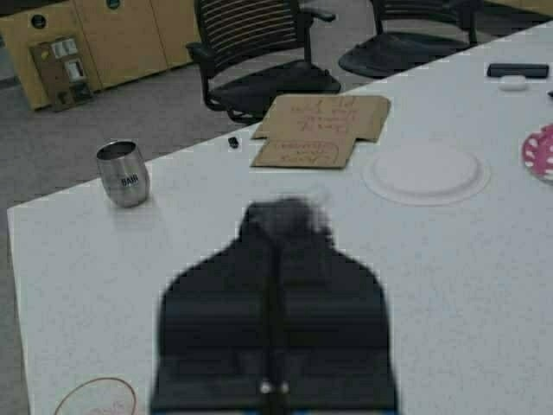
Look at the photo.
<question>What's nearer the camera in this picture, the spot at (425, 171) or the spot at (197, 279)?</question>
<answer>the spot at (197, 279)</answer>
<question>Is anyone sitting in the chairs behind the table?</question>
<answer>No, they're empty.</answer>
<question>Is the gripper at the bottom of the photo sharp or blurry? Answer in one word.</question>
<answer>Blurry</answer>
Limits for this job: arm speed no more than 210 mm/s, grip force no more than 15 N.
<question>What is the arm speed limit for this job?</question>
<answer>The arm speed limit is 210 mm/s.</answer>
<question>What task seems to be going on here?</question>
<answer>The gripper seems to be moving over a white table with a few items on it, but the exact task isn't clear.</answer>
